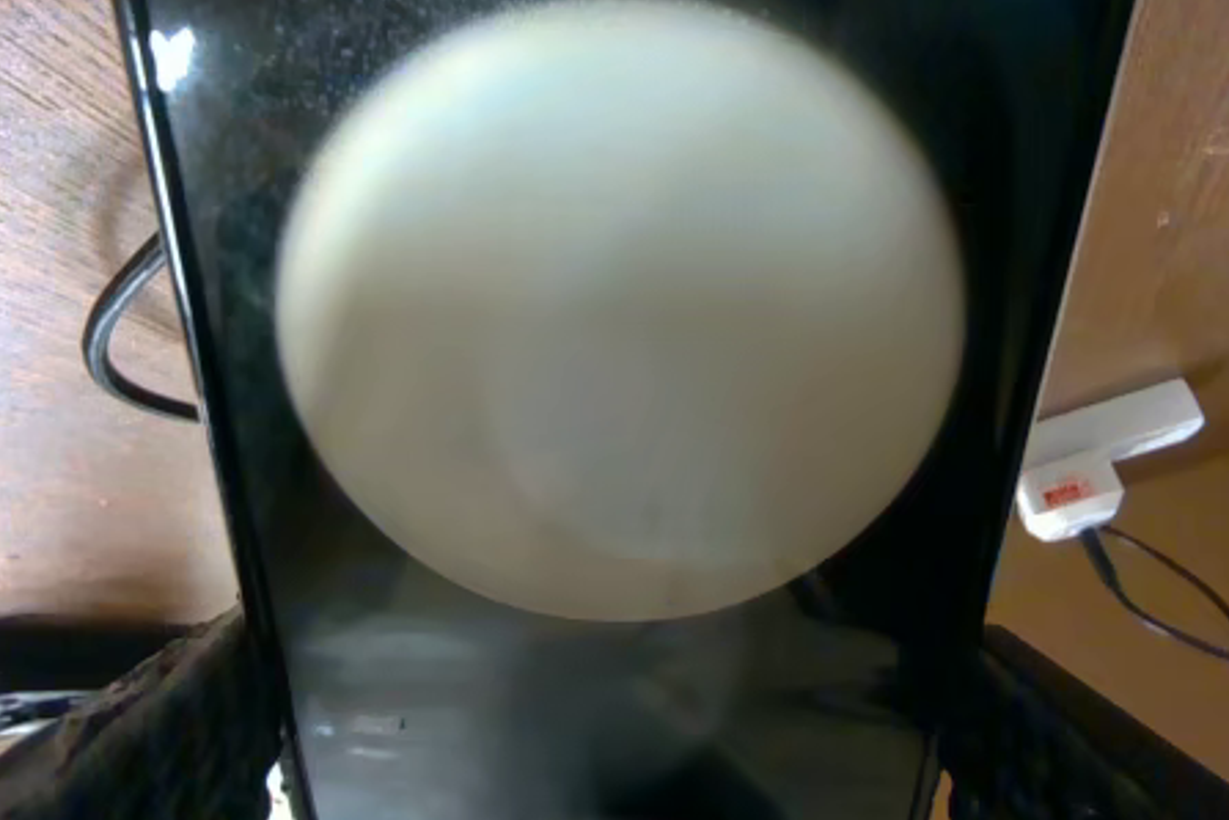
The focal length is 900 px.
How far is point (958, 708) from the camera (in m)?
0.095
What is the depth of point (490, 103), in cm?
6.6
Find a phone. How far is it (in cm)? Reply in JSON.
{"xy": [496, 722], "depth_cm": 9.5}
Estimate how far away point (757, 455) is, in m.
0.080
